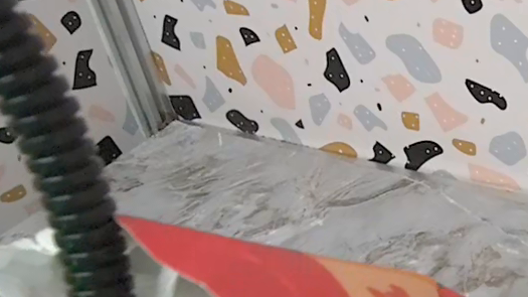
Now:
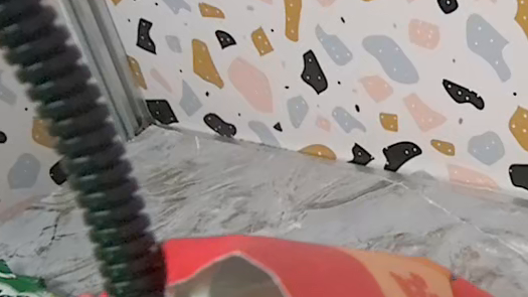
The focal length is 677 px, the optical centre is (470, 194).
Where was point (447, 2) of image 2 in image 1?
[471, 2]
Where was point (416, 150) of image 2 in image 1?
[438, 149]
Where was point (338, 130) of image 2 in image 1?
[360, 128]
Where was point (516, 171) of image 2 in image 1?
out of view
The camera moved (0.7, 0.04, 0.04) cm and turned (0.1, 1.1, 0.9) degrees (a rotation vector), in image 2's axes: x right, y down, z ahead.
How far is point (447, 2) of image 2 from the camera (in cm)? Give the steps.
Match in image 1: (471, 2)
Lens distortion: small, but non-square pixels can throw off triangulation
Estimated depth: about 58.1 cm
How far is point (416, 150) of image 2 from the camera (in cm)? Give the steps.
Match in image 1: (438, 149)
Lens distortion: small
Without the rotation = (438, 149) rotated by (-0.1, -1.1, -0.9) degrees = (424, 151)
Disparity in x = 424 - 416 = 8 px, too small to triangulate
Estimated depth: about 68.1 cm
